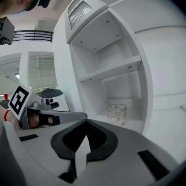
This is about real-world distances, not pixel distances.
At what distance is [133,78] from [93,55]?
33.4cm

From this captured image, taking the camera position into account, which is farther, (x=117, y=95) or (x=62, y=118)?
(x=117, y=95)

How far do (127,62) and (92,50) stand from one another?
36.6 cm

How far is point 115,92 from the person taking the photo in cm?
41.4

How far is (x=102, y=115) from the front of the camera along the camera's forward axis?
0.35m

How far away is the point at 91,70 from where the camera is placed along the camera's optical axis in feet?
1.16

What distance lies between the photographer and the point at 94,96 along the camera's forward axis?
0.35 m

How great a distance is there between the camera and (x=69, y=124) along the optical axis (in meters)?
0.08

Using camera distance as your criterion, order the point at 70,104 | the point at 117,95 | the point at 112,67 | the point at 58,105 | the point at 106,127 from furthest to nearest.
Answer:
the point at 70,104, the point at 58,105, the point at 117,95, the point at 112,67, the point at 106,127

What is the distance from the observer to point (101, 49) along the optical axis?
37.4cm

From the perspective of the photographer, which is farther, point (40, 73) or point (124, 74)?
point (40, 73)

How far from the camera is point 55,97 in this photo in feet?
2.14

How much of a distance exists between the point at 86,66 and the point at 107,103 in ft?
1.08

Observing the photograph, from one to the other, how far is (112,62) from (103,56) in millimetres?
88

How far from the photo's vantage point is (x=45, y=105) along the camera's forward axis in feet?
0.37

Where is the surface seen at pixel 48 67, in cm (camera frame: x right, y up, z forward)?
(-218.8, 130.9, 203.1)

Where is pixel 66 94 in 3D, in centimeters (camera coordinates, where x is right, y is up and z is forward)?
(-55.6, -4.2, 104.2)

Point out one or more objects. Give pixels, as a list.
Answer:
- cup (116, 113)
